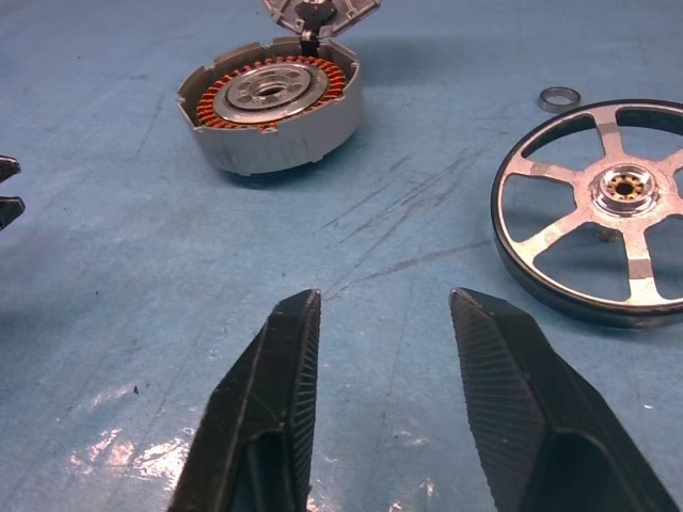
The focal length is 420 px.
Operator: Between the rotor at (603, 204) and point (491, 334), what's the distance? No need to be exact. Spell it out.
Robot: Ten centimetres.
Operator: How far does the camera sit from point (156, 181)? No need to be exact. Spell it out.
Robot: Twenty-two centimetres.
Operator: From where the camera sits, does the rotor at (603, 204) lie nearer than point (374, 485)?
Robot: No.
